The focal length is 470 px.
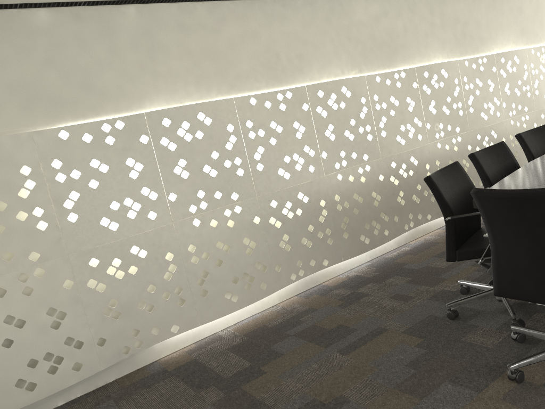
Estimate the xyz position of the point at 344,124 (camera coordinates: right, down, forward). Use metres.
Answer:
(0.53, -0.60, 3.51)

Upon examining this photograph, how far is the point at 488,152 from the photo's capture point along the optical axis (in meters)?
2.93

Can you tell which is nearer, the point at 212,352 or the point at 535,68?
the point at 212,352

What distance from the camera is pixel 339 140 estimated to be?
349cm

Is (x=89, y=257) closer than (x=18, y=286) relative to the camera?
No

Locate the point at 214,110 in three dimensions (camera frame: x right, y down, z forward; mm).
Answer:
(-359, -578, 2903)

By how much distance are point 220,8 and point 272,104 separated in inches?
27.0

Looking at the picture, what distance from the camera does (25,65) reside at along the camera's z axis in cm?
241

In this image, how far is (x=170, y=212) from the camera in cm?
276

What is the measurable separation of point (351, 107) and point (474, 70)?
65.2 inches

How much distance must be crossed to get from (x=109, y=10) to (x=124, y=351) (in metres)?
1.92

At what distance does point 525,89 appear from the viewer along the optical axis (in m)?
4.88

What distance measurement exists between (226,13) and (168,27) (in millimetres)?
429

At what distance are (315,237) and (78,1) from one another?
80.8 inches

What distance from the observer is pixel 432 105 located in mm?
4161

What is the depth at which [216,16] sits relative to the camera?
3.00 meters

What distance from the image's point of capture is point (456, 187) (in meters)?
2.50

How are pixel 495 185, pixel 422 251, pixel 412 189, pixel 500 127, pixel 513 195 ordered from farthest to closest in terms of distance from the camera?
pixel 500 127 → pixel 412 189 → pixel 422 251 → pixel 495 185 → pixel 513 195

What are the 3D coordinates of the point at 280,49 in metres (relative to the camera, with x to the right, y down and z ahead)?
(0.05, -1.07, 3.27)

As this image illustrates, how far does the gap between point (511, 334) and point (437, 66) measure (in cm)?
268

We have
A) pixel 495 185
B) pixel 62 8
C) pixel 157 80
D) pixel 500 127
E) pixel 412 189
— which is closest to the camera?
pixel 495 185

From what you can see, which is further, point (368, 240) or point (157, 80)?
point (368, 240)

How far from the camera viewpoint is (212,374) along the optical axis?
2.44 m
